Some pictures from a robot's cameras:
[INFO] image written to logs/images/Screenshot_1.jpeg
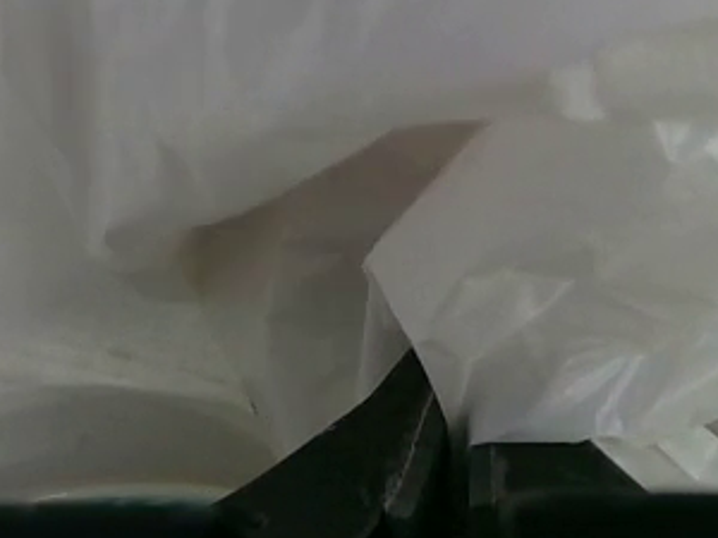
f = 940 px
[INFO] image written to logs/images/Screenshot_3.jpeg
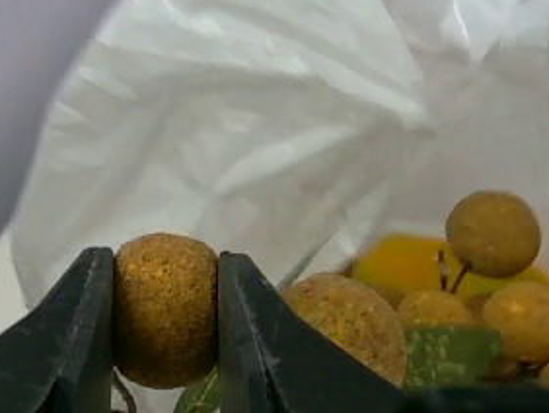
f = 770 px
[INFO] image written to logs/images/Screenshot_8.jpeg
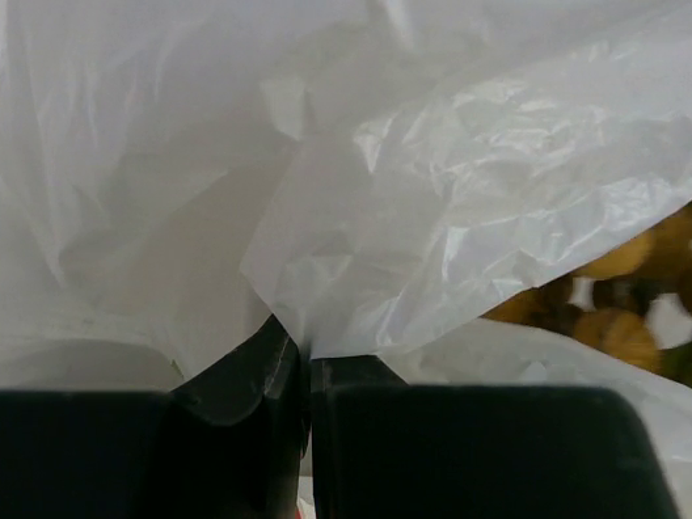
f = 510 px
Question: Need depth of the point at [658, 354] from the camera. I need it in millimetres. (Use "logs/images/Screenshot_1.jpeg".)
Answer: Close to 108 millimeters.

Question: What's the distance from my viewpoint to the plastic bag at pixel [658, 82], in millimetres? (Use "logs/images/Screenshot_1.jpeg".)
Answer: Approximately 117 millimeters.

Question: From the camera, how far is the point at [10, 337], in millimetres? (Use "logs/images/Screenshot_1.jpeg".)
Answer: That's 201 millimeters.

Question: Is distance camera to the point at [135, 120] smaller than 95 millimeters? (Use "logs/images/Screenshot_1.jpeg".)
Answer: No.

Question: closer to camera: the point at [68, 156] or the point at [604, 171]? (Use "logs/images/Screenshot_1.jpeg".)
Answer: The point at [604, 171] is closer to the camera.

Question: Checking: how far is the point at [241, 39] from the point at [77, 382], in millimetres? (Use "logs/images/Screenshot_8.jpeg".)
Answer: I get 153 millimeters.

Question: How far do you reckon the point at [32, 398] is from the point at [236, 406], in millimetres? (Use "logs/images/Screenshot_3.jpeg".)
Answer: Approximately 37 millimeters.

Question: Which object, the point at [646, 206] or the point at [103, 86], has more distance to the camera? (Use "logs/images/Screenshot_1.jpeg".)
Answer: The point at [103, 86] sits farther back.

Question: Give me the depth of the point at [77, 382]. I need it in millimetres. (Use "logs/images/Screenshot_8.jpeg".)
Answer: About 205 millimeters from the camera.

